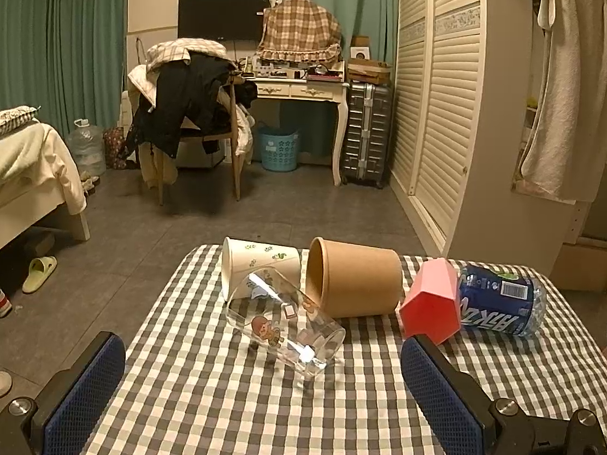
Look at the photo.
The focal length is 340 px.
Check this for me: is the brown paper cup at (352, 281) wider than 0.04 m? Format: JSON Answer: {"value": true}
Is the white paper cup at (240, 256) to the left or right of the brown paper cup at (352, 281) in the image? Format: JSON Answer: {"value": "left"}
